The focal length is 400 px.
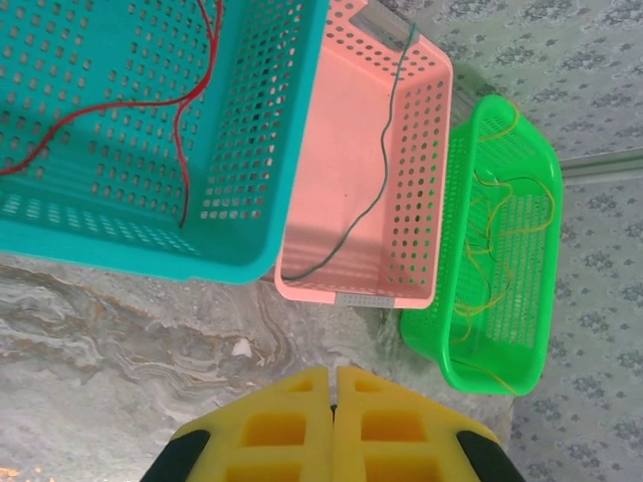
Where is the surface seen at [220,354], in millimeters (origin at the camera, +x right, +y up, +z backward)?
(-99, -107, -369)

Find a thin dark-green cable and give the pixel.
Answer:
(386, 178)

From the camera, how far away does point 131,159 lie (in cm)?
32.0

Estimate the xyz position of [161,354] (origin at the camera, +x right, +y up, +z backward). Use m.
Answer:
(-0.142, -0.097, -0.336)

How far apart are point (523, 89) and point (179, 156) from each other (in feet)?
1.739

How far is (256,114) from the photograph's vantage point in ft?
1.078

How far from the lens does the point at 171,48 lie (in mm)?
342

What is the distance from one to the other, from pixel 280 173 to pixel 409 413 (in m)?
0.240

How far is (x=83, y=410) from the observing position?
0.984 ft

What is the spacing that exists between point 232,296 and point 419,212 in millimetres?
236

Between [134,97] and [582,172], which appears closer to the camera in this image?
[134,97]

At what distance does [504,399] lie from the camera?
702mm

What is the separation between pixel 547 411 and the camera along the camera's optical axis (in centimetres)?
74.2

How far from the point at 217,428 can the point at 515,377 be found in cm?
59.7

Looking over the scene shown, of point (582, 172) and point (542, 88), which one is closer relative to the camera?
point (542, 88)

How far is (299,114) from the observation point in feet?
0.987

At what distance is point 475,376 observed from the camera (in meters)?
0.486

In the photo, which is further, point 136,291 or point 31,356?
point 136,291
